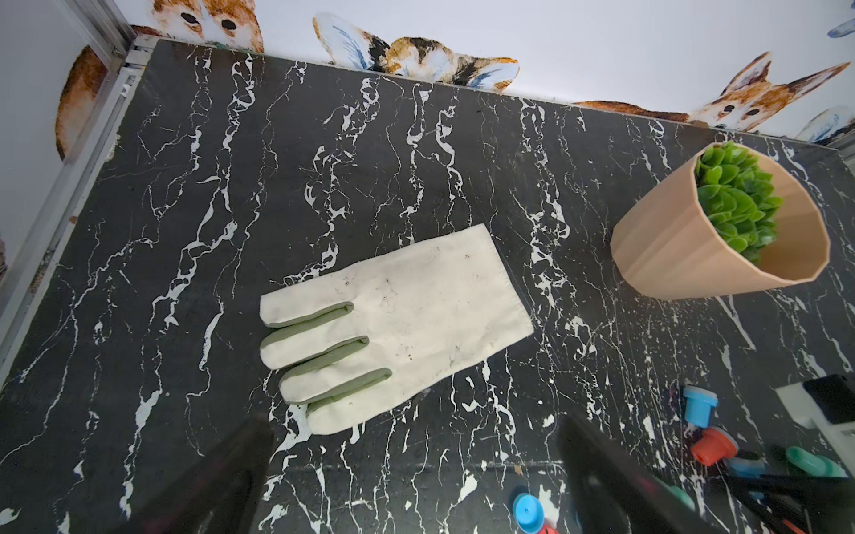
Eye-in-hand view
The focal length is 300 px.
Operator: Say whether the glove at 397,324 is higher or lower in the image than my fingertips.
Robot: higher
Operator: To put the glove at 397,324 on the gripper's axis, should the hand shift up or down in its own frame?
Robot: down
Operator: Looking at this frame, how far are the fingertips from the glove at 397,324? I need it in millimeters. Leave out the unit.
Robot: 202
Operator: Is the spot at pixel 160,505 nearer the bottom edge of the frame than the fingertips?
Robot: yes
